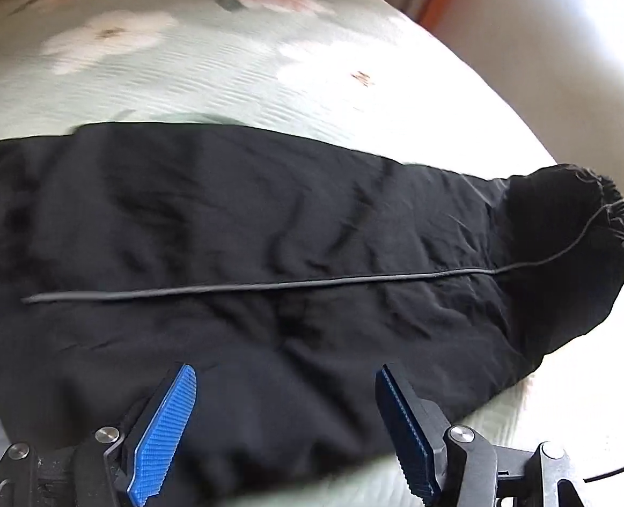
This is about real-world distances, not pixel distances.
direct distance point column 129, row 331–point column 437, row 159: 327 millimetres.
front-most of point column 129, row 331, point column 470, row 346: Point column 129, row 331.
nearest pick (point column 454, row 81, point column 230, row 12): Point column 230, row 12.
point column 230, row 12 / point column 96, row 218 distance: 439 millimetres.
camera range to point column 437, row 159: 332 millimetres.
distance from camera to point column 258, row 272: 174 millimetres.
point column 258, row 272 / point column 454, row 81 distance: 522 millimetres.
distance from camera to point column 96, row 218: 159 millimetres.
